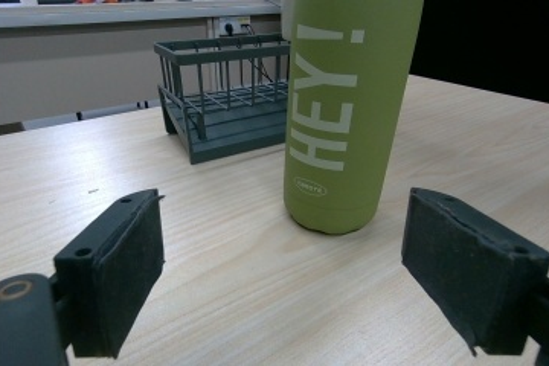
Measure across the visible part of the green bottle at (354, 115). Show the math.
Actual span ~ 6.4 cm
Endpoints: (288, 112), (397, 117)
Span in pixels = sqrt((397 - 288)**2 + (117 - 112)**2) = 109 px
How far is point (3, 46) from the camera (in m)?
1.23
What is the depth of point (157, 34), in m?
1.48
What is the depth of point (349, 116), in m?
0.18
